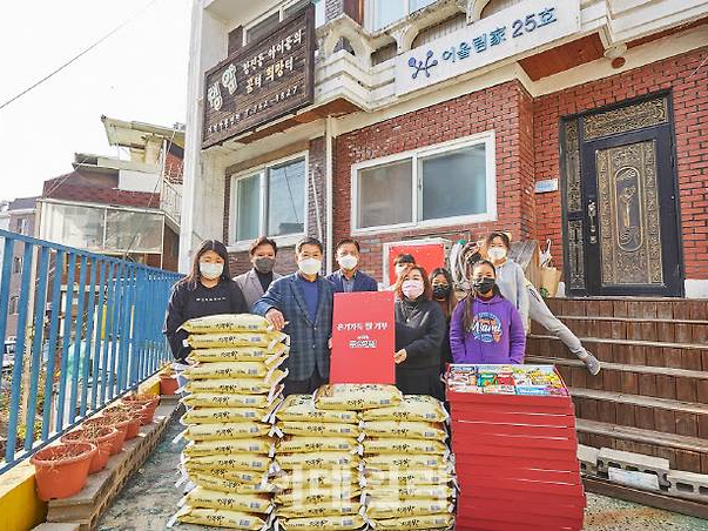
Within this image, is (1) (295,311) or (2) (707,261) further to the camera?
(2) (707,261)

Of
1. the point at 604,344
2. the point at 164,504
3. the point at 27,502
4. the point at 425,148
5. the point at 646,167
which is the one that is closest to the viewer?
the point at 27,502

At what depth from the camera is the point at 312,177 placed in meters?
7.13

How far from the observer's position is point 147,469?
3210mm

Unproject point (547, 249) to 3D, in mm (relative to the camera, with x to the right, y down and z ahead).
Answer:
(2570, -209, 5325)

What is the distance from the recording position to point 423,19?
5.93 metres

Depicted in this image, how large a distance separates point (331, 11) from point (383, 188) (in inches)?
138

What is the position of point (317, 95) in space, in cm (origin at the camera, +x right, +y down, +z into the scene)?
(-56, -262, 619)

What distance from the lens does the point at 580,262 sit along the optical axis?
5.24m

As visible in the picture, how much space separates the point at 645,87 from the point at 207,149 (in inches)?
299

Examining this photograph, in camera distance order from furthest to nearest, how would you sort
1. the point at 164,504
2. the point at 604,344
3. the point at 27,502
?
the point at 604,344, the point at 164,504, the point at 27,502

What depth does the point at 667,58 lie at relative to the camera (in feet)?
15.2

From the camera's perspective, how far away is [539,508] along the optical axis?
6.88 feet

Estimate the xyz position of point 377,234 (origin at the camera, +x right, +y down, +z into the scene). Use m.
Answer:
(0.37, -0.49, 6.35)

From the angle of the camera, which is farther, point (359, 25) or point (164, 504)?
point (359, 25)

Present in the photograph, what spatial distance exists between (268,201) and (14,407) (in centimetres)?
627

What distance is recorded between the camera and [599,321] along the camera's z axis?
3.97 m

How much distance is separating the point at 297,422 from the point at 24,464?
1.67 m

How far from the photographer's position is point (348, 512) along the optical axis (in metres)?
2.24

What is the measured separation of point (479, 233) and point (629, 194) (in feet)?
5.98

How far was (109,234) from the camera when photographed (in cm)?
1519

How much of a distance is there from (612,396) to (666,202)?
2673 millimetres

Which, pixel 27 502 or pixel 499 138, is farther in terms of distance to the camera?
pixel 499 138
